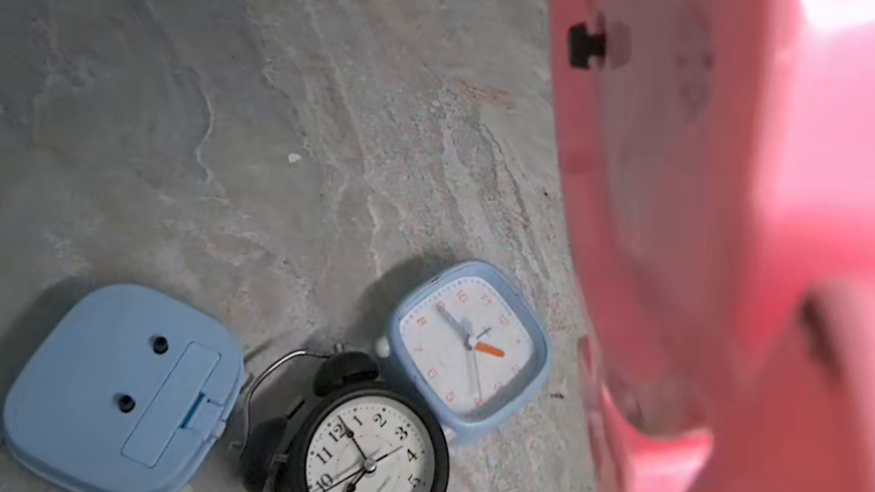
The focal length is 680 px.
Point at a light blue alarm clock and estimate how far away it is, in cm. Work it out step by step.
Pixel: (468, 349)
Opposite edges: (419, 287), (521, 406)
Size in pixels = √((521 − 419)² + (406 − 287)²) = 157 px
Physical size ≈ 9.4 cm
Distance from the camera = focal length × physical size / size in pixels = 680 × 9.4 / 157 = 40.7 cm
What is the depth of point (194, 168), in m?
0.44
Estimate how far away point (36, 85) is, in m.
0.43
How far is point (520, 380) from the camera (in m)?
0.42
